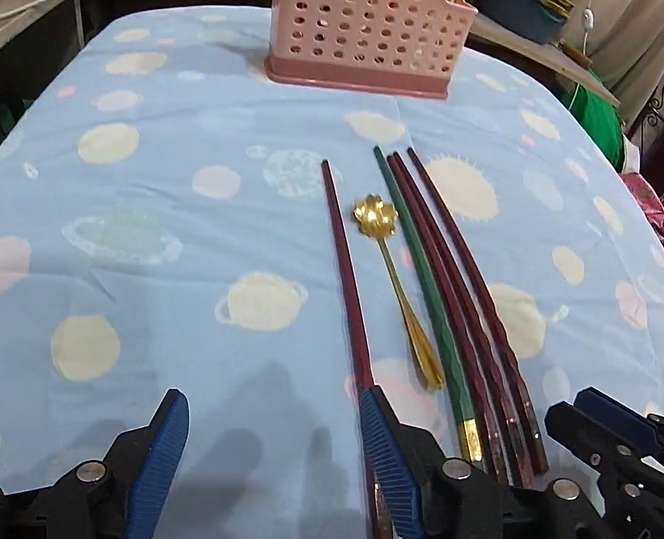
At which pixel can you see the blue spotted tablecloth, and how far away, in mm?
[143, 274], 180 mm

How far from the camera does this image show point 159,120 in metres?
0.255

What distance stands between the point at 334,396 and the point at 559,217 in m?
0.253

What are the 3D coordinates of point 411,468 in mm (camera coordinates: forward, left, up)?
(79, -19, -44)

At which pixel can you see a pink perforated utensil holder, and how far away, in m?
(364, 39), 0.298 m

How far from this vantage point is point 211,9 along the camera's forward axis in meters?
0.432

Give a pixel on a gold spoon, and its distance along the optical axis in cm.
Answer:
[391, 274], 21.5 cm

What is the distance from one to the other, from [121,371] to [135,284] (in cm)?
4.7

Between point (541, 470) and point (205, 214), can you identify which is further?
point (205, 214)

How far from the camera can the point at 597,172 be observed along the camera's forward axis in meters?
0.385

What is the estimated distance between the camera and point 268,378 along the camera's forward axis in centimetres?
16.6

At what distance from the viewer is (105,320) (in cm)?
16.0

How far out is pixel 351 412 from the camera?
0.542 feet

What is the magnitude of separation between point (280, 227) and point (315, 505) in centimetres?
14.5

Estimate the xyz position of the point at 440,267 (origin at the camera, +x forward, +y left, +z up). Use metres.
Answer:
(0.224, -0.064, 0.002)

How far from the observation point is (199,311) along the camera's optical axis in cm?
17.6

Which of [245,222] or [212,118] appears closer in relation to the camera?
[245,222]

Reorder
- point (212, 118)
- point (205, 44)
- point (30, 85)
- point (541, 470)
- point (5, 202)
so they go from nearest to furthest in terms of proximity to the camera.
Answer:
1. point (541, 470)
2. point (5, 202)
3. point (212, 118)
4. point (205, 44)
5. point (30, 85)

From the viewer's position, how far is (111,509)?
0.058 meters

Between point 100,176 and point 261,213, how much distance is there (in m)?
0.109

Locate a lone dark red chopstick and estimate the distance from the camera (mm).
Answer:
(350, 318), 192 mm
